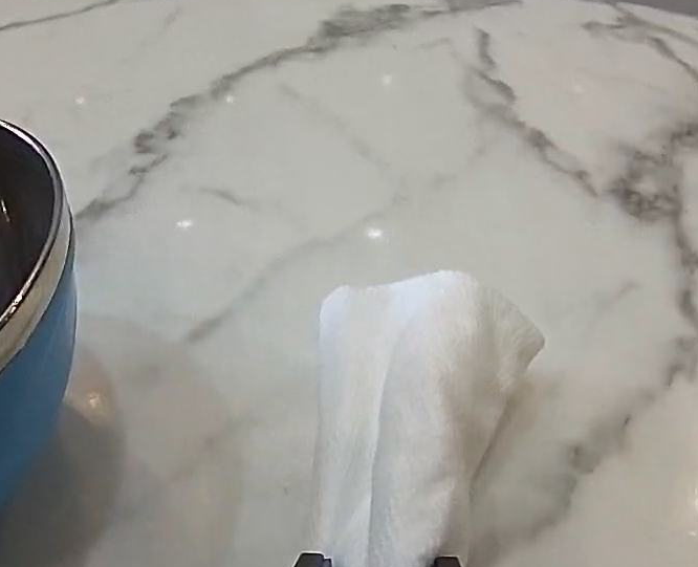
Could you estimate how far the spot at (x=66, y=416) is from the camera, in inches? That's 8.1 inches.
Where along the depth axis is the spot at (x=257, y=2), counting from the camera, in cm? Roughly 43.5 centimeters from the viewpoint.
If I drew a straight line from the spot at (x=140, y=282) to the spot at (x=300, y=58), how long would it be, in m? About 0.175 meters apart.
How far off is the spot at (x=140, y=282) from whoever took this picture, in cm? It's roughly 24.8 centimeters from the lens.
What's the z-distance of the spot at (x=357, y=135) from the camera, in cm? 31.8 centimeters.
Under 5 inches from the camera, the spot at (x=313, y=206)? no
